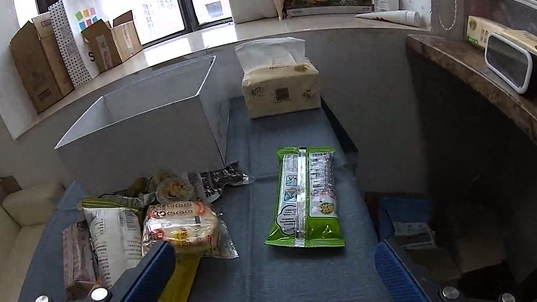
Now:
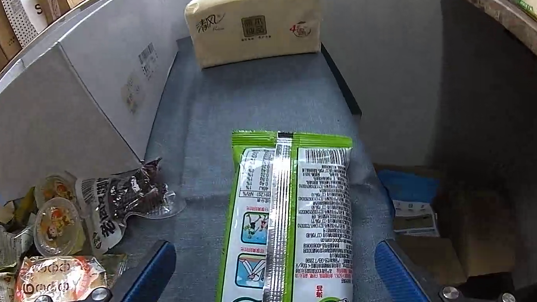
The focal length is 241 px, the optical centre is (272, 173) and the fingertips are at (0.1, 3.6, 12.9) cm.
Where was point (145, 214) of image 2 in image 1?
[234, 184]
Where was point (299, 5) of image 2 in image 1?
[306, 80]
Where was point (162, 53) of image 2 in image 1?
[225, 108]
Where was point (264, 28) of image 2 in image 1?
[287, 95]
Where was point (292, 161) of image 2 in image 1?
[306, 157]
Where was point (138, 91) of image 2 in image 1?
[220, 127]
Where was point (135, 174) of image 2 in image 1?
[225, 168]
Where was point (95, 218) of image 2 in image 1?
[200, 189]
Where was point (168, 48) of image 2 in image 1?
[227, 105]
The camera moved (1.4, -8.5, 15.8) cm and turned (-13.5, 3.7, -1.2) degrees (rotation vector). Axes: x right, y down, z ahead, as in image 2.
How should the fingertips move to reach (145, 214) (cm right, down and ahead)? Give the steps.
In image 1: (234, 184)
Lens distortion: large, but it mostly cancels out here
Corrected for the turn = (234, 184) rotated by (13.5, -3.7, 1.2) degrees = (217, 125)
Disparity in y = 125 - 214 = -89 px
Pixels from centre = 125 - 173 = -48 px
Depth = (focal length * move down - pixels from centre * move ahead) / disparity = (241 * (-8.5) - (-48) * 15.8) / (-89) = (-2048.5 - (-758.4)) / (-89) = -1290.1 / (-89) = 14.5 cm
Right of the camera ≈ -8.6 cm
Down from the camera ≈ 2.8 cm
Offset = (right, down, depth) - fingertips = (-8.6, 2.8, 14.5) - (0.1, 3.6, 12.9) = (-8.7, -0.8, 1.6) cm
Would the fingertips close on that exact spot? no
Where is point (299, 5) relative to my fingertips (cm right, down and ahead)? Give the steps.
In image 1: (306, 80)
Lens distortion: too large to triangulate
Estimated depth ≈ 18.8 cm
Right of the camera ≈ 2.6 cm
Down from the camera ≈ -16.1 cm
Offset = (right, down, depth) - fingertips = (2.6, -16.1, 18.8) - (0.1, 3.6, 12.9) = (2.5, -19.7, 5.9) cm
Would the fingertips close on that exact spot? no
